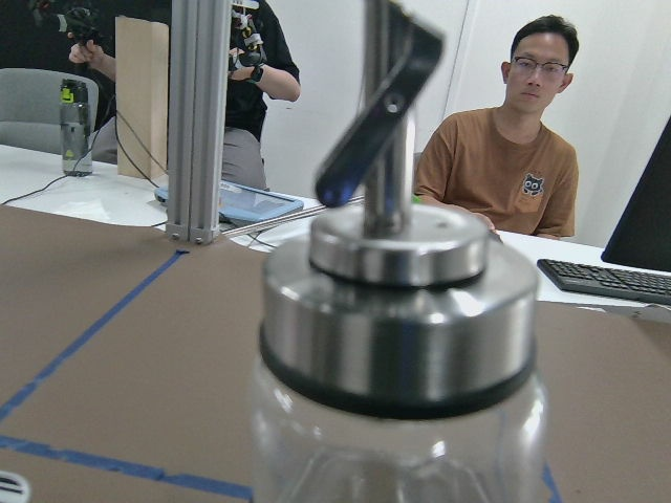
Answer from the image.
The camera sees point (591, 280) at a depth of 1.02 m.
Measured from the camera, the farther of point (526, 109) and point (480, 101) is point (480, 101).
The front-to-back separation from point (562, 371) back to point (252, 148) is 1.08 m.
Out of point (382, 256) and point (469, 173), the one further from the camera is point (469, 173).
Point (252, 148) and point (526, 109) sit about 0.86 m from each other.
